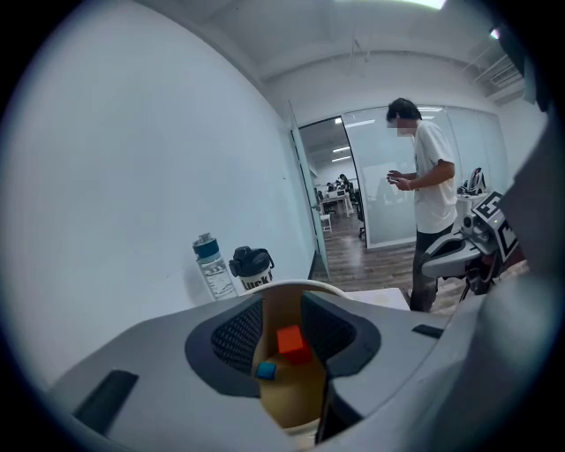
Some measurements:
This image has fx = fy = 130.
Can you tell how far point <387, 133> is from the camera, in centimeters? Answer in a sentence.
The estimated depth of point <387, 133> from the camera is 152.1 cm.
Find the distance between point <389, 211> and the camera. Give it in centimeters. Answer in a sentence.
From the viewpoint of this photo, point <389, 211> is 191.2 cm away.
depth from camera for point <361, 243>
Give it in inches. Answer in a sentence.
The camera is separated from point <361, 243> by 99.1 in.
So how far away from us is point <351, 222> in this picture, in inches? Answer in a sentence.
The distance from the camera to point <351, 222> is 151.0 in.
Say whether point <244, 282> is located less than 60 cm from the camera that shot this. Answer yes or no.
Yes
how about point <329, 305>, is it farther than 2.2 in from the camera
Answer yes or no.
Yes
